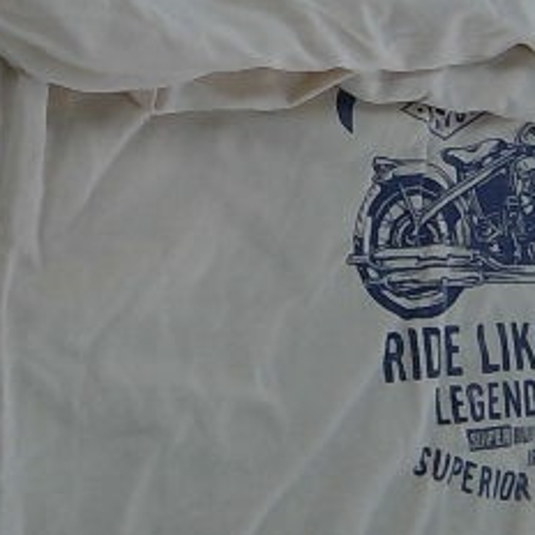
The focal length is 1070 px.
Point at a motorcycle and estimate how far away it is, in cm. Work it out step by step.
Position in the image: (513, 211)
Opposite edges: (531, 125), (532, 282)
Apparent span = √((532 − 531)² + (282 − 125)²) = 157 px
True span ≈ 5.9 cm
Depth = focal length × true span ÷ apparent span = 1070 × 5.9 ÷ 157 = 40.2 cm
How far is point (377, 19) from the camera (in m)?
0.375
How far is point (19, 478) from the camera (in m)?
0.304
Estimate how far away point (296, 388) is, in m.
0.345
